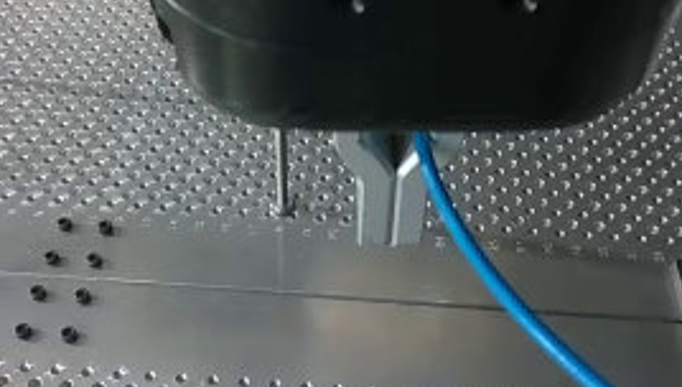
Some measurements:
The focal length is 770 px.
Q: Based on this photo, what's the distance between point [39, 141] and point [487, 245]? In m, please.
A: 0.366 m
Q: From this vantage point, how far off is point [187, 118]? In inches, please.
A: That's 25.7 in.
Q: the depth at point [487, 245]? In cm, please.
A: About 57.6 cm from the camera.
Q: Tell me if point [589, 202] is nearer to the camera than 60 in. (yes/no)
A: yes
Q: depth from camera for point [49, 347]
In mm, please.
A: Around 505 mm.
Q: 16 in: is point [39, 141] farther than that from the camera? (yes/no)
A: yes
